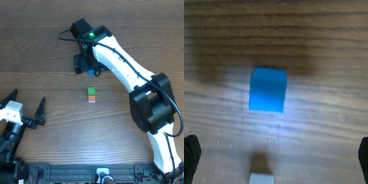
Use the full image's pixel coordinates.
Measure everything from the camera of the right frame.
To aim the TCP right at the small blue cube seen at <267, 89>, is that up or down in the image? Return JSON.
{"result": "up"}
